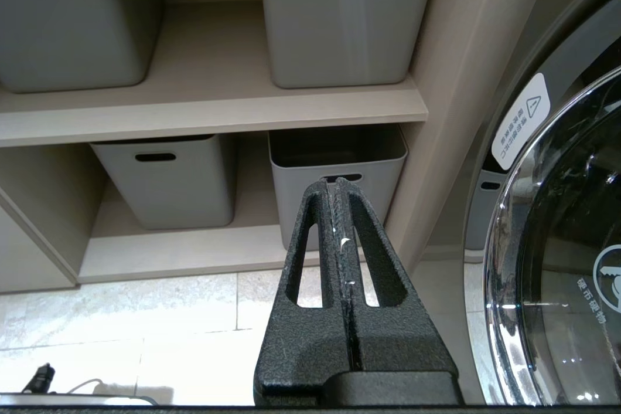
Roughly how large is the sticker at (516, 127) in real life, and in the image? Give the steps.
True size ≈ 8.1 cm
Endpoints: (495, 157), (546, 87)
Apparent size = √((546 - 495)² + (157 - 87)²) = 87 px
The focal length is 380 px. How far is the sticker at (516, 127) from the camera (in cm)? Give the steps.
Depth = focal length × true size / apparent size = 380 × 8.1 / 87 = 35.4 cm
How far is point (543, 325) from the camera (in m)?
0.41
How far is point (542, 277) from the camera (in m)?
0.41
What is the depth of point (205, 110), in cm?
58.9
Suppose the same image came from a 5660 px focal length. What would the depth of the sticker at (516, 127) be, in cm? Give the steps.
Depth = focal length × true size / apparent size = 5660 × 8.1 / 87 = 527.0 cm
